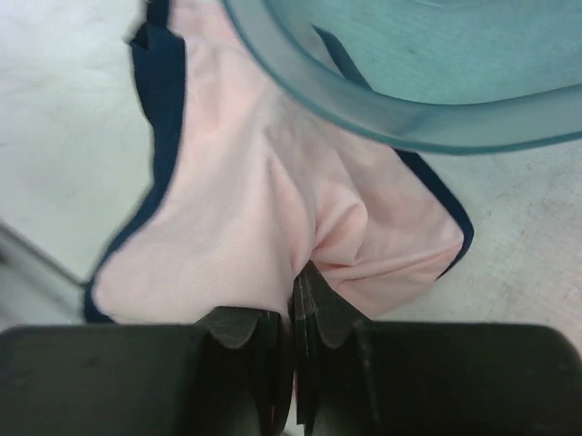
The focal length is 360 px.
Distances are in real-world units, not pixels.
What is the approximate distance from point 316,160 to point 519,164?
10.7 centimetres

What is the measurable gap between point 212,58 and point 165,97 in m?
0.032

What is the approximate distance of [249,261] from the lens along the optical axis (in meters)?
0.106

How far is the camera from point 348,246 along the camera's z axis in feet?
0.470

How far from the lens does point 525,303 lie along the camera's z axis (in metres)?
0.172

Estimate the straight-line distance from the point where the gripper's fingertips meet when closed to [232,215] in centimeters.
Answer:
4.1

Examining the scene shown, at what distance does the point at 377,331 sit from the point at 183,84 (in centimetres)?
17.8

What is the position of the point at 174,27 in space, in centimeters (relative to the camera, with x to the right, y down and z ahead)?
(-6.2, -10.3, 19.2)

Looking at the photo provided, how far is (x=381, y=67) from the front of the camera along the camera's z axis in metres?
0.189

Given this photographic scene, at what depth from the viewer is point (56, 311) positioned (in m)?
0.219

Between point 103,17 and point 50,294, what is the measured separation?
17.7 centimetres

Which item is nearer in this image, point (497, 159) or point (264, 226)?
point (264, 226)

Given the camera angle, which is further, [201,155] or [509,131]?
[201,155]

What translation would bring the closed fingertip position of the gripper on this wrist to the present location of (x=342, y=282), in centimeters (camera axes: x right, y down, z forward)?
(2.6, 0.9, 0.4)

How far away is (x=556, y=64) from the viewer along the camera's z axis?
0.174 meters

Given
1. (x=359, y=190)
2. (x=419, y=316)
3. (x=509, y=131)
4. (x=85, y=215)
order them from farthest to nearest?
(x=85, y=215)
(x=419, y=316)
(x=359, y=190)
(x=509, y=131)

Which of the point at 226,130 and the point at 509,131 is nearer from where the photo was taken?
the point at 509,131

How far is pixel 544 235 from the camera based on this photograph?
17.2 cm

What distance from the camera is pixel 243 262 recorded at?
10.6 cm

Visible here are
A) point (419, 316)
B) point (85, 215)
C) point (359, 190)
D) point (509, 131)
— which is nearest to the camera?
point (509, 131)

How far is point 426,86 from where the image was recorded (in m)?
0.184

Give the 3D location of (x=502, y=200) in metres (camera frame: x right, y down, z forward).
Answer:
(0.106, -0.008, 0.176)

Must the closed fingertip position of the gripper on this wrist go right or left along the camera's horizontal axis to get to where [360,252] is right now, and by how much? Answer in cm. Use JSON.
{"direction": "right", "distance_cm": 3.3}

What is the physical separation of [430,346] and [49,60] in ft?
0.923

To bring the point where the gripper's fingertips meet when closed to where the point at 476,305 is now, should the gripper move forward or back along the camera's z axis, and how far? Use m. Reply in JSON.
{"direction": "forward", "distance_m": 0.027}

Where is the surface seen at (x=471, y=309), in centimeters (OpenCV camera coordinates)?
(9.1, 4.6, 17.7)

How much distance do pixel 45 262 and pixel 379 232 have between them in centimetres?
20.5
